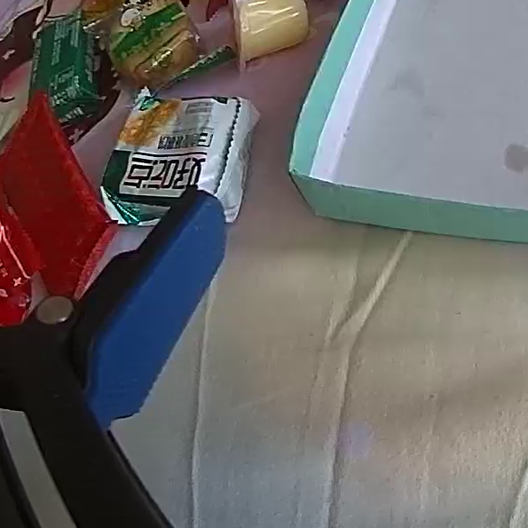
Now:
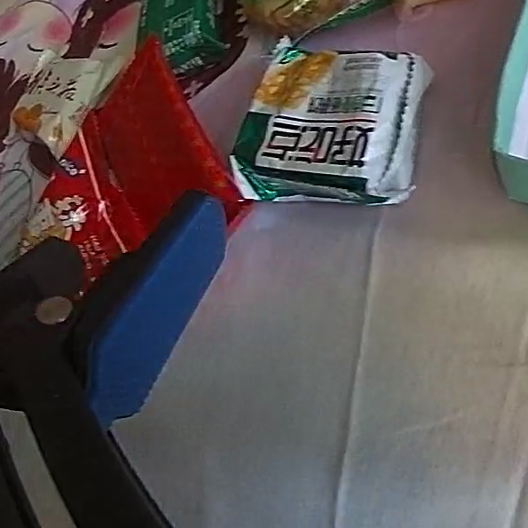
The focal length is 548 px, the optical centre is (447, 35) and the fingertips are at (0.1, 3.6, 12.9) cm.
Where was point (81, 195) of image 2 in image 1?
out of view
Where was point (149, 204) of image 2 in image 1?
[39, 230]
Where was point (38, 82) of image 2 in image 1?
out of view
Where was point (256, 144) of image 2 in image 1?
[119, 176]
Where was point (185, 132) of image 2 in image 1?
[66, 170]
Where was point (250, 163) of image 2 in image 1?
[115, 192]
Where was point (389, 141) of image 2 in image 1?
[217, 169]
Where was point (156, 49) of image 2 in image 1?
[44, 101]
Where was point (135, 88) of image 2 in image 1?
[27, 135]
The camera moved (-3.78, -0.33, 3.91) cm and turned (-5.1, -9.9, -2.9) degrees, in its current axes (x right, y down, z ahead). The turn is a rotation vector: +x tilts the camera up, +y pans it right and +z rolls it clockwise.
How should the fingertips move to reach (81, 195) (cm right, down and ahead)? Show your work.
In image 1: out of view, so can't triangulate
Estimated depth ≈ 15.8 cm
Right of the camera ≈ -13.1 cm
Down from the camera ≈ 5.8 cm
Offset = (right, down, depth) − fingertips = (-13.1, 5.8, 15.8) − (0.1, 3.6, 12.9) = (-13.2, 2.2, 2.9) cm
Between the fingers? no
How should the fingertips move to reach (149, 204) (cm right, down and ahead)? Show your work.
In image 1: (39, 230)
Lens distortion: too large to triangulate
Estimated depth ≈ 18.0 cm
Right of the camera ≈ -11.4 cm
Down from the camera ≈ 6.5 cm
Offset = (right, down, depth) − fingertips = (-11.4, 6.5, 18.0) − (0.1, 3.6, 12.9) = (-11.5, 2.9, 5.1) cm
Between the fingers? no
